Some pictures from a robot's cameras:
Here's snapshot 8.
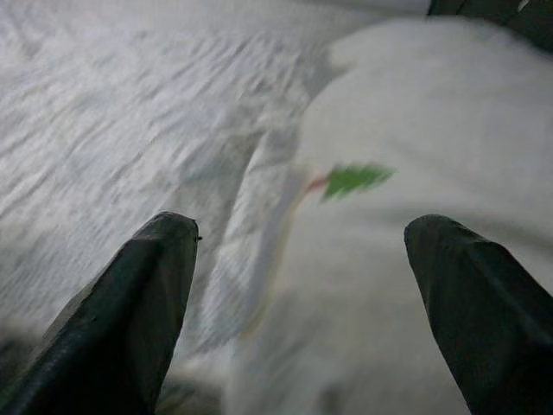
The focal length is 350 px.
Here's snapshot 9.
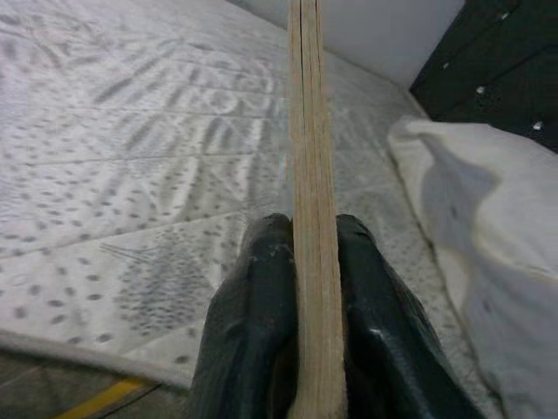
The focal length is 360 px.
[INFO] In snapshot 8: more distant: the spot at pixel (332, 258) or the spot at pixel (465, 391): The spot at pixel (332, 258)
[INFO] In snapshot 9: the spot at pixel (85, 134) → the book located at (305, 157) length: 40 cm
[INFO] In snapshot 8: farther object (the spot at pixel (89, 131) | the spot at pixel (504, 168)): The spot at pixel (89, 131)
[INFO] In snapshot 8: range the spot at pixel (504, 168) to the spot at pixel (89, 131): 50 cm
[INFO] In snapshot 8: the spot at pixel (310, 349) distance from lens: 22 cm
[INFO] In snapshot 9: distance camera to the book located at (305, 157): 8 cm
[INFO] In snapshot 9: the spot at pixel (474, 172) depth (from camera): 52 cm
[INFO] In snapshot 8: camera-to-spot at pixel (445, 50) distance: 34 cm
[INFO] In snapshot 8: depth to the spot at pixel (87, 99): 57 cm
